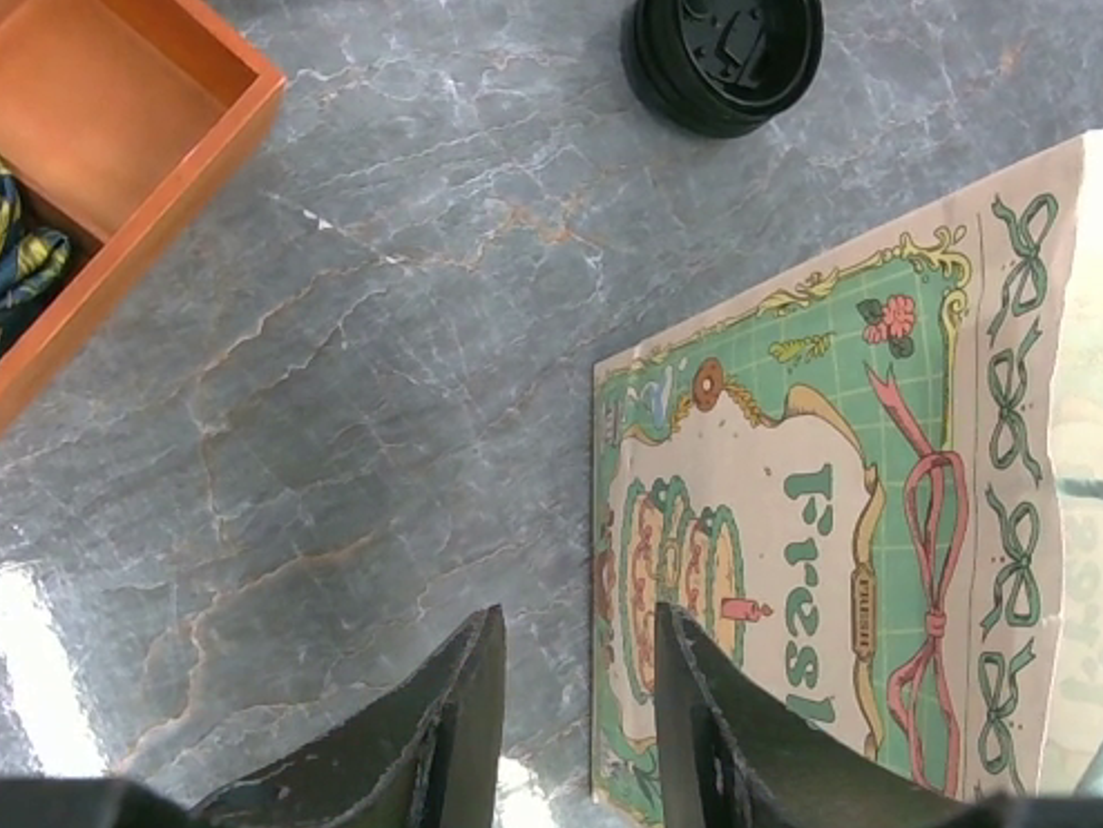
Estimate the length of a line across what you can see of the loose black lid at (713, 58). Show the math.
Physical size ≈ 9.5 cm
Edges: (624, 58), (818, 58)
Size in pixels = 818 - 624 = 194 px
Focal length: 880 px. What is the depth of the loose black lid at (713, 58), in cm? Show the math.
Distance = focal length * physical size / size in pixels = 880 * 9.5 / 194 = 43.1 cm
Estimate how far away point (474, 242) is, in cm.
39.9
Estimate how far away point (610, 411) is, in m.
0.392
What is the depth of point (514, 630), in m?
0.404
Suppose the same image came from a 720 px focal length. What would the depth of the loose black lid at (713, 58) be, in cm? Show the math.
Distance = focal length * physical size / size in pixels = 720 * 9.5 / 194 = 35.3 cm
